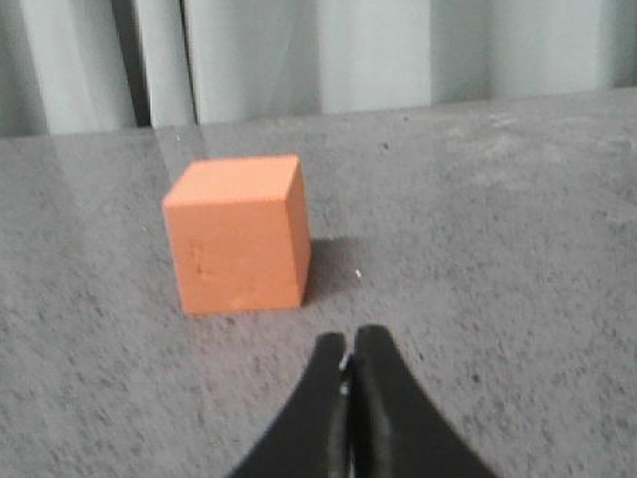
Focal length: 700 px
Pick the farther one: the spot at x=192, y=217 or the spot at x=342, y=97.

The spot at x=342, y=97 is further away.

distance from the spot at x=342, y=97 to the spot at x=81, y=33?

Close to 24.5 cm.

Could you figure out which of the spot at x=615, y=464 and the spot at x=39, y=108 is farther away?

The spot at x=39, y=108 is deeper.

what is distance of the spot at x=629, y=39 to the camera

64.8 cm.

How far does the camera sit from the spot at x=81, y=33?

Maybe 63.9 cm.

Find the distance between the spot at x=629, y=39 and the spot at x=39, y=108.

I get 57.5 cm.

